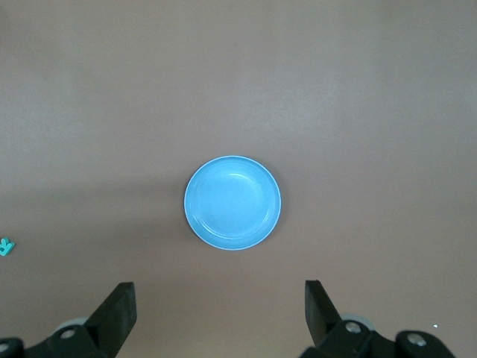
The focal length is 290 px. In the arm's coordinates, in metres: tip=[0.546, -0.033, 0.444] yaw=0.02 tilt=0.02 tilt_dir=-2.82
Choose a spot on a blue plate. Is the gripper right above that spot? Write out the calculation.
Blue plate: pixel (232, 201)
Where the gripper would land: (237, 182)
Offset right in the image ≈ -0.010 m
Offset up in the image ≈ -0.039 m
Image right, in the arm's axes = (cos(yaw), sin(yaw)) = (cos(0.02), sin(0.02)) = (1.000, 0.020)
Image up, in the arm's axes = (-sin(yaw), cos(yaw)) = (-0.020, 1.000)
Move = offset right · image right + offset up · image up = -0.010 · (1.000, 0.020) + (-0.039) · (-0.020, 1.000) = (-0.009, -0.039) m
Goal = tip + move = (0.546, -0.033) + (-0.009, -0.039) = (0.537, -0.072) m
Length of the move = √((-0.009)² + (-0.039)²) = 0.040 m
Lined up (within 0.02 m)? 0.040 ≥ 0.02, so no
